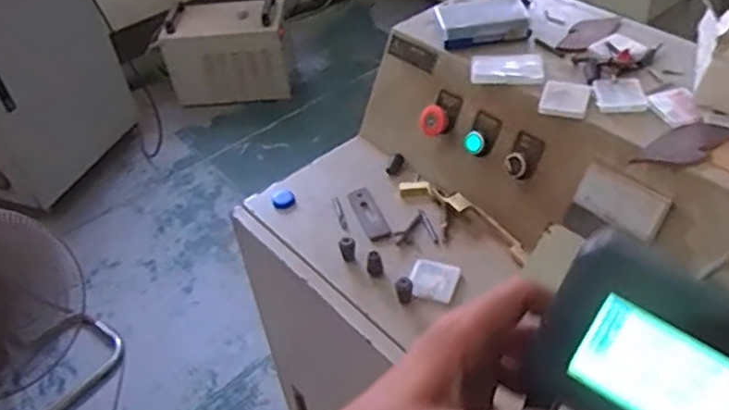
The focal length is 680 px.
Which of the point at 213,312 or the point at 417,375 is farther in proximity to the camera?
the point at 213,312

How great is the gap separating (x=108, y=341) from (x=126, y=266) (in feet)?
1.09

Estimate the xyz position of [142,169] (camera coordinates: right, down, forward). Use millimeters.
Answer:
(-838, -133, 2575)

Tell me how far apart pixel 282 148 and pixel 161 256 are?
2.119ft

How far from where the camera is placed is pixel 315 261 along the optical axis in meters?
0.86

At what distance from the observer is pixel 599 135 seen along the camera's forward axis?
760mm

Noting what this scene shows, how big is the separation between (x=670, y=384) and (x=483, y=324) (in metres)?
0.08

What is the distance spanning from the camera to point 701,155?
2.310 ft

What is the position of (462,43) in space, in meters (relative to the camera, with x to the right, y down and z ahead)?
(0.128, -0.211, 0.890)

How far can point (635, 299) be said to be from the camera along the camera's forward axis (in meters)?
0.27

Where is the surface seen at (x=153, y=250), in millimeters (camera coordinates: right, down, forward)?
(-701, 150, 2254)

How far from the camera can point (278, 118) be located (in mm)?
2826

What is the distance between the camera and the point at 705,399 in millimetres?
258

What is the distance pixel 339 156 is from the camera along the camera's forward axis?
1013 millimetres

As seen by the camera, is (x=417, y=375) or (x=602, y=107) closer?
(x=417, y=375)

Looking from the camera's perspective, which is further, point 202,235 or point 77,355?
point 202,235

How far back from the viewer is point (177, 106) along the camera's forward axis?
2.83 meters

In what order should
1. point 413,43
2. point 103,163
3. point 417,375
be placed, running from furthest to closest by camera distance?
point 103,163 → point 413,43 → point 417,375

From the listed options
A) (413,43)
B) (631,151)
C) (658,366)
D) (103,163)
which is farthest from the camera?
(103,163)

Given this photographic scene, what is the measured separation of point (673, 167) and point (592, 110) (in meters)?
0.11

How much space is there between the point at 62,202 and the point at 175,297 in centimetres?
70.0

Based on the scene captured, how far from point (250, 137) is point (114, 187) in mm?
550

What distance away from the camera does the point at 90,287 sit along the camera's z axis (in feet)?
7.11
